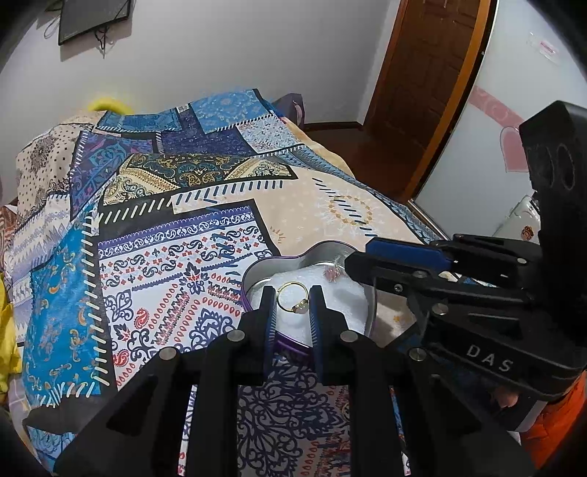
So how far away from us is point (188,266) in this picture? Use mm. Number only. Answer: 178
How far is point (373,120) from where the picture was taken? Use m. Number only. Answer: 1.777
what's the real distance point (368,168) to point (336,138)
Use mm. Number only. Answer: 450
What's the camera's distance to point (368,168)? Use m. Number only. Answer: 1.563
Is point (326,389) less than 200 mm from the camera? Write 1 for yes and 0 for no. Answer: 1
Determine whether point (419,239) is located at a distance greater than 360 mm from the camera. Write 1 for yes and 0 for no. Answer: 0
